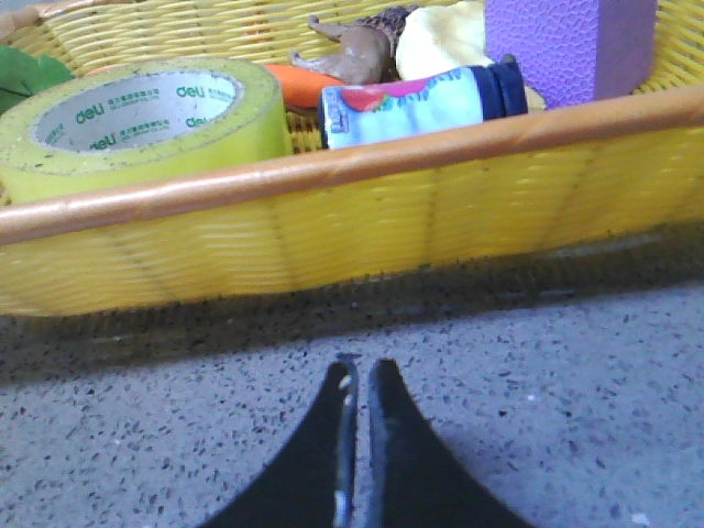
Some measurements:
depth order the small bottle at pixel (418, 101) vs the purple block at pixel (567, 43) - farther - The purple block.
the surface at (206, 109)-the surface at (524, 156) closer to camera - The surface at (524, 156).
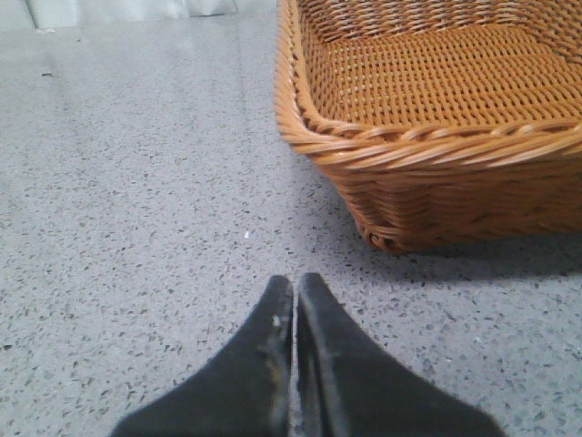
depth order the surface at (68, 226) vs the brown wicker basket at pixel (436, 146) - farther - The surface at (68, 226).
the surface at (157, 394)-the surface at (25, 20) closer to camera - The surface at (157, 394).
